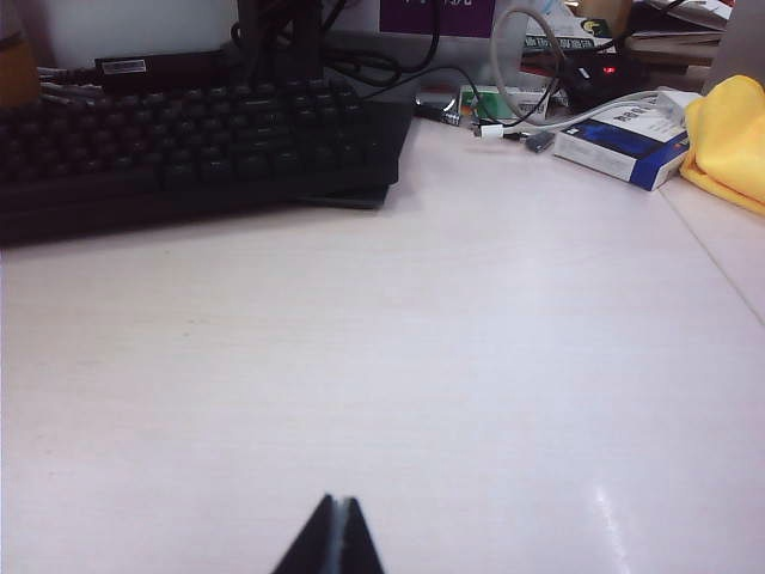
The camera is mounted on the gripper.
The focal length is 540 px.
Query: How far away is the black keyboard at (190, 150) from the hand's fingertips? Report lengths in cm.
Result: 34.9
